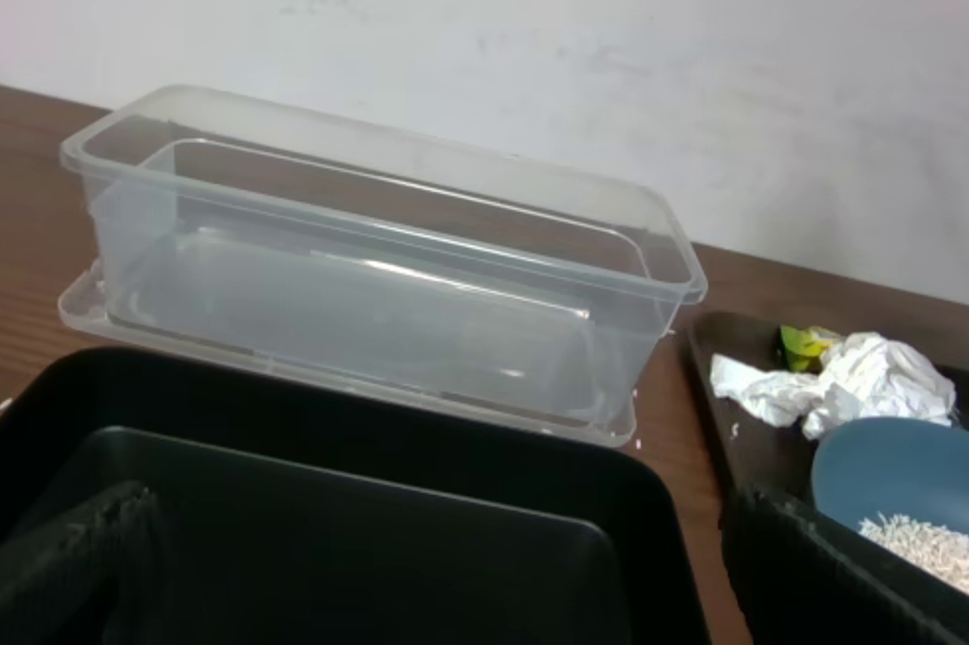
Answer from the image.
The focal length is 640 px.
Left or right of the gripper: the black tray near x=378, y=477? left
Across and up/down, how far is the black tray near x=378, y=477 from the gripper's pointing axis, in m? left by 0.029m, down by 0.137m
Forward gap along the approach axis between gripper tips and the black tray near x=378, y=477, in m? roughly 0.159m
